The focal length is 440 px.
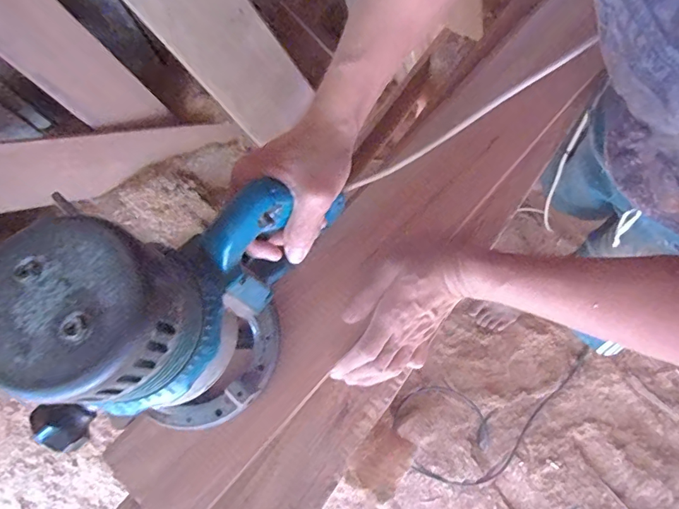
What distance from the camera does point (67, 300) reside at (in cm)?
24.3

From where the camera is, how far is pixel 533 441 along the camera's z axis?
1059mm

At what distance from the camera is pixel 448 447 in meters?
1.07

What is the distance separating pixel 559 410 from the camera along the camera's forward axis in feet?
3.56

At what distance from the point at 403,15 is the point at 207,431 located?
0.40 m

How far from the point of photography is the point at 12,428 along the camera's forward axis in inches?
38.62

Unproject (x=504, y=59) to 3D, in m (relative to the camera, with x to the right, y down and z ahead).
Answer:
(0.190, -0.223, 0.501)

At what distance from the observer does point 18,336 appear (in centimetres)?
23.9

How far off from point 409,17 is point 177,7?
30.13 inches

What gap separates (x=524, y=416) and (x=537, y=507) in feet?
0.65

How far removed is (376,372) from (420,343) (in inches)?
2.14

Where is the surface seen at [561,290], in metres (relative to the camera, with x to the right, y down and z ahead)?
(0.174, 0.028, 0.340)

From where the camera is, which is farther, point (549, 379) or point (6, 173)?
point (549, 379)

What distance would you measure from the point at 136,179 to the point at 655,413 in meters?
1.37

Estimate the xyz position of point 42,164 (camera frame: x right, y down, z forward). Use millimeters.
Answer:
(-596, -181, 923)

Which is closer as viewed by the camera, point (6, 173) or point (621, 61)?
point (621, 61)

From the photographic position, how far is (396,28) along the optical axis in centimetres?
35.4

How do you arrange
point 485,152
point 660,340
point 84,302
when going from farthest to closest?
point 485,152 > point 660,340 > point 84,302

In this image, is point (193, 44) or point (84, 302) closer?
point (84, 302)

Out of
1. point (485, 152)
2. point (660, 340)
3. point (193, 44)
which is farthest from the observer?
point (193, 44)

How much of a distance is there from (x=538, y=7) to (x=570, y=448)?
0.99 meters

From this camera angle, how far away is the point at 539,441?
1.06 meters

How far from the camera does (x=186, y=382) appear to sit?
30.8 cm
